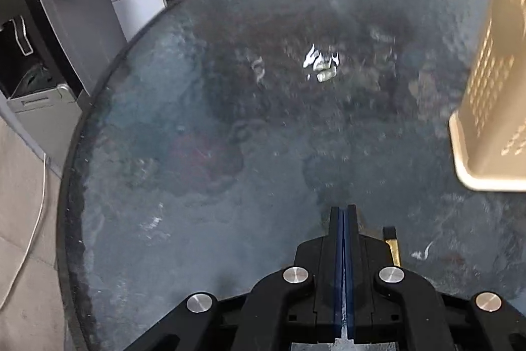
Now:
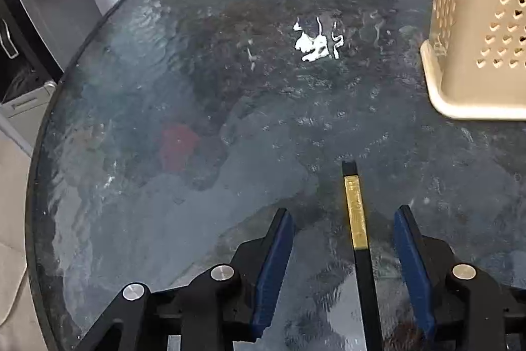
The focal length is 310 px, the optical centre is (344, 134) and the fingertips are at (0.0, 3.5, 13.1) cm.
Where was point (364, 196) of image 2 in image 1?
[397, 254]
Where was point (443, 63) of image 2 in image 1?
[473, 145]
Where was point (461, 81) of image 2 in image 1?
[485, 162]
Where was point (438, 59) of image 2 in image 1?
[466, 136]
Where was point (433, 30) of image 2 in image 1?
[464, 108]
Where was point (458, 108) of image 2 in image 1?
[478, 181]
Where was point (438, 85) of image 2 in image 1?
[464, 159]
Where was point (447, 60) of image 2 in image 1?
[477, 146]
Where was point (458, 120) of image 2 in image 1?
[477, 190]
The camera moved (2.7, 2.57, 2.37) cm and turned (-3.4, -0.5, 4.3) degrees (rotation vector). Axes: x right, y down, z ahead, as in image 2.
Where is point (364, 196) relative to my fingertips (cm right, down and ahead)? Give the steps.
Same point in image 1: (397, 254)
Lens distortion: too large to triangulate
Depth by eye ≈ 13.8 cm
Right of the camera = (x - centre x) × depth / focal length = (364 - 344) × 13.8 / 310 = 0.9 cm
Down from the camera = (y - centre y) × depth / focal length = (196 - 134) × 13.8 / 310 = 2.8 cm
Offset = (right, down, depth) - fingertips = (0.9, 2.8, 13.8) - (0.0, 3.5, 13.1) = (0.9, -0.7, 0.7) cm
If I closed now, would that point be between the fingertips? maybe
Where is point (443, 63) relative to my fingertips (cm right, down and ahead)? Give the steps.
Same point in image 1: (473, 145)
Lens distortion: small
Without the rotation = (473, 145) rotated by (3.4, 0.5, -4.3) degrees = (476, 117)
Parallax in y = 117 - 63 = 54 px
Pixels from centre = 117 - 134 = -17 px
Depth = (focal length × move down - pixels from centre × move ahead) / parallax = (310 × 2.57 - (-17) × 2.37) / 54 = (796.7 - (-40.29)) / 54 = 836.99 / 54 = 15.5 cm
Right of the camera ≈ 5.2 cm
Down from the camera ≈ -3.7 cm
Offset = (right, down, depth) - fingertips = (5.2, -3.7, 15.5) - (0.0, 3.5, 13.1) = (5.2, -7.2, 2.4) cm
If I closed now, would that point be between the fingertips? no
